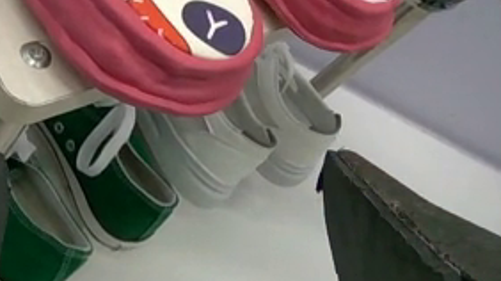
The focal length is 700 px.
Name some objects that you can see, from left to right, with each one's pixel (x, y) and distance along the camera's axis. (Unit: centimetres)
1. green sneaker: [114, 185]; 51.4 cm
2. white shoe: [205, 159]; 57.1 cm
3. white shoe: [304, 127]; 61.8 cm

